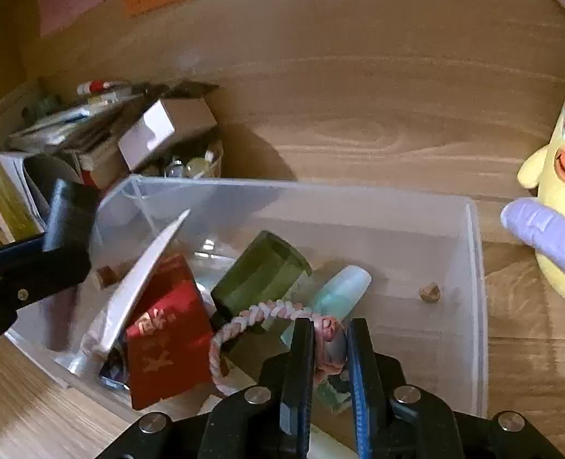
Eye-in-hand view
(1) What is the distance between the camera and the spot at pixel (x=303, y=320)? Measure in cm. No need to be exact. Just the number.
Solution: 12
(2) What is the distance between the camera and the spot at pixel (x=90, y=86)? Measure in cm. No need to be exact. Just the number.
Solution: 34
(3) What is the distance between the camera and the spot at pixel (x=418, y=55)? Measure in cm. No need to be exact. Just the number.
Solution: 23
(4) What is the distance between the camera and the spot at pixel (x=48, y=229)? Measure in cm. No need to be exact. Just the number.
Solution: 14
